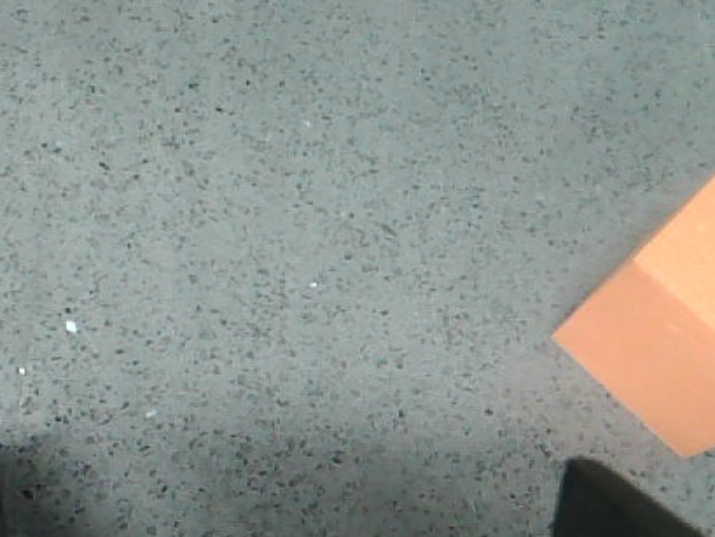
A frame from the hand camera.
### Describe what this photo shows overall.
The photo looks down at a grey surface covered in small dark flecks, with a few white specks. An orange block is partly in view at the right edge. Dark shapes, probably parts of the gripper, show at the bottom corners.

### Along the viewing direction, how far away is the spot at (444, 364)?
Maybe 299mm.

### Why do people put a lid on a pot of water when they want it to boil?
A lid traps the heat and steam, so the water boils faster.

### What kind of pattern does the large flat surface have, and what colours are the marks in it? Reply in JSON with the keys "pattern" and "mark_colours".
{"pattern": "speckled", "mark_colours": ["dark grey", "black", "white"]}

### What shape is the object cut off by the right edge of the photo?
It looks like a cube or box-shaped block with flat faces and straight edges.

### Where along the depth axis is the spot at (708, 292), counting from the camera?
Close to 259mm.

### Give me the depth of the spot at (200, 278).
About 294mm from the camera.

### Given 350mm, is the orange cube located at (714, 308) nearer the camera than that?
Yes

